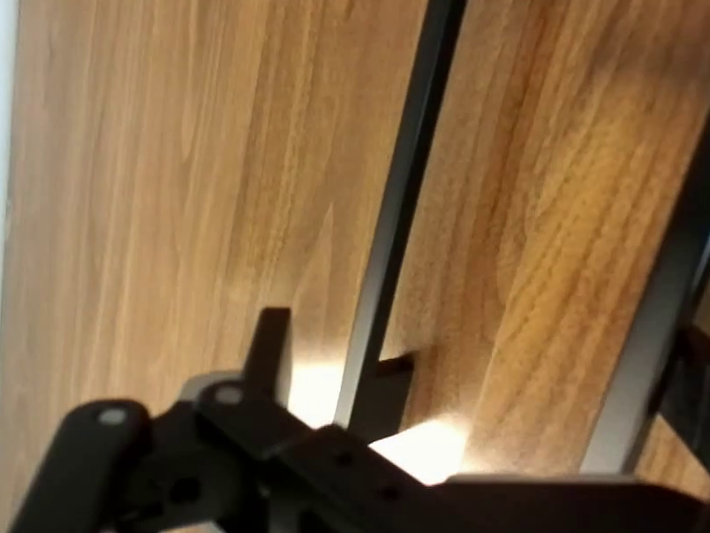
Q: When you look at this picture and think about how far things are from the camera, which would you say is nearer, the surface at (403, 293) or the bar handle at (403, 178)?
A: The bar handle at (403, 178) is closest.
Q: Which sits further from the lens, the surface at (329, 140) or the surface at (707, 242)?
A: The surface at (329, 140) is farther.
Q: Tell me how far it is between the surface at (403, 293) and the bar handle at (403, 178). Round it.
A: Around 0.07 m.
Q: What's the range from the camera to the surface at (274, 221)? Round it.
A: 0.34 m from the camera.
